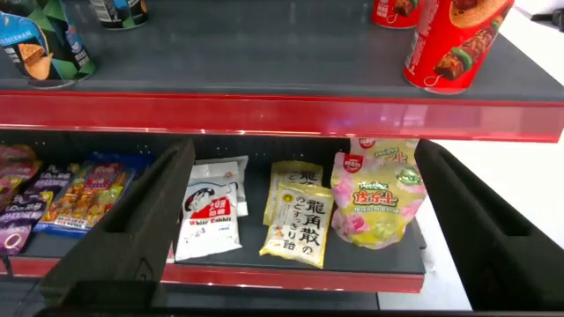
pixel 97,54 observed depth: 357 millimeters.
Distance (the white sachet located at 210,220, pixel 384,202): 366 millimeters.
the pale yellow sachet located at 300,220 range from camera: 638 millimeters.
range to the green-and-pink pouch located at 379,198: 545 millimeters.
